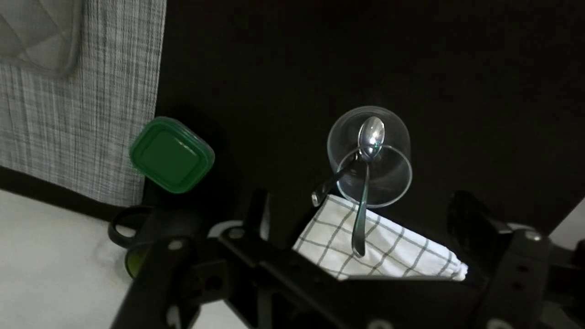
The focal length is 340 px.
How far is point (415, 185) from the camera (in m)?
0.434
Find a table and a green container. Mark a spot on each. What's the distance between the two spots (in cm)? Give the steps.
Table: pixel (255, 82), depth ~ 39.2 cm
Green container: pixel (171, 155), depth ~ 41.1 cm
Offset in the image plane ~ 13.6 cm
Depth offset = 41.1 - 39.2 = 1.9 cm
Straight-line distance = sqrt(offset in the image plane**2 + depth offset**2) = sqrt(13.6**2 + 1.9**2) = 13.7 cm
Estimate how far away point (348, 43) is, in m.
0.359
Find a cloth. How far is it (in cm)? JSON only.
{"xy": [393, 246], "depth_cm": 45.8}
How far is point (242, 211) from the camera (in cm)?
48.8
